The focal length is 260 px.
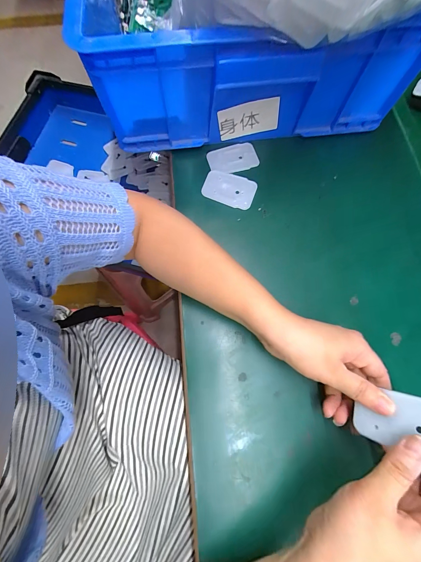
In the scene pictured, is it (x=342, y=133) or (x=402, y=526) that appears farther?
(x=342, y=133)

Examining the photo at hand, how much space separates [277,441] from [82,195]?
0.299 meters

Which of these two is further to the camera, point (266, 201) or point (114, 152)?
point (114, 152)

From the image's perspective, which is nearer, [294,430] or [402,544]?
[402,544]

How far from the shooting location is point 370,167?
372mm

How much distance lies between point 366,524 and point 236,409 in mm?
129

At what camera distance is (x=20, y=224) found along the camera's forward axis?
17.5cm

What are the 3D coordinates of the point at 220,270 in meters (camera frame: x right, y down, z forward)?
(0.010, -0.010, 0.257)

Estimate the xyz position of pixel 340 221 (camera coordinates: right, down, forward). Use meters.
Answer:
(0.167, -0.076, 0.340)

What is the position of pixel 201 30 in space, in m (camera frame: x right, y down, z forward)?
(-0.009, -0.230, 0.236)

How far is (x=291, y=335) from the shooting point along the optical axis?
8.98 inches

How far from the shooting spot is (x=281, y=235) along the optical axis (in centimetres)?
34.0

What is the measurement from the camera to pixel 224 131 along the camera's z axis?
363mm

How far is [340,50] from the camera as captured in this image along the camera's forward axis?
10.00 inches

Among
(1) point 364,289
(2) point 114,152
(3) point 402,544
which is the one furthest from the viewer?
(2) point 114,152

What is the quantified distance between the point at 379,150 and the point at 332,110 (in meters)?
0.096

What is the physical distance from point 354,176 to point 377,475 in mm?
345

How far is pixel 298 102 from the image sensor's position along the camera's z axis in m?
0.321

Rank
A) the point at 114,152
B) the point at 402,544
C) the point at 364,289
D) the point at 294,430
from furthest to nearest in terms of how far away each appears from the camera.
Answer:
the point at 114,152, the point at 364,289, the point at 294,430, the point at 402,544

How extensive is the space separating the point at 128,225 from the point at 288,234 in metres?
0.199

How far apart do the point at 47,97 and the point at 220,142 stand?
2.229 ft

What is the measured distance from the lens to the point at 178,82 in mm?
280

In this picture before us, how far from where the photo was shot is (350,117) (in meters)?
0.362
